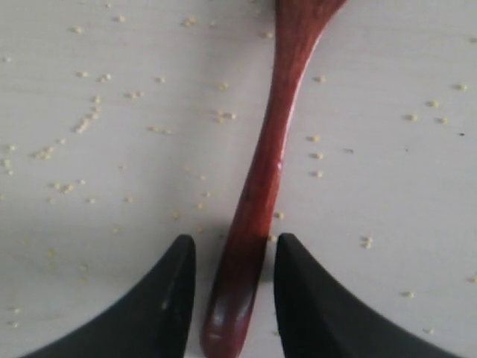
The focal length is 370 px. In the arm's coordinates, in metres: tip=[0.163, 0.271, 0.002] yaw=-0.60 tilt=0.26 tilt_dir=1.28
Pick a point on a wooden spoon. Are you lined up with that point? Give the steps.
Wooden spoon: pixel (302, 20)
Where the gripper would land: (235, 260)
Offset right in the image ≈ 0.018 m
Offset up in the image ≈ 0.075 m
Image right, in the arm's axes = (cos(yaw), sin(yaw)) = (cos(-0.60), sin(-0.60)) = (0.825, -0.565)
Image up, in the arm's axes = (-sin(yaw), cos(yaw)) = (0.565, 0.825)
Move = offset right × image right + offset up × image up = 0.018 × (0.825, -0.565) + 0.075 × (0.565, 0.825) = (0.057, 0.052) m
New position = tip + move = (0.163, 0.271) + (0.057, 0.052) = (0.220, 0.323) m
Distance to move = √(0.057² + 0.052²) = 0.077 m
Lined up (within 0.02 m)? 0.077 ≥ 0.02, so no
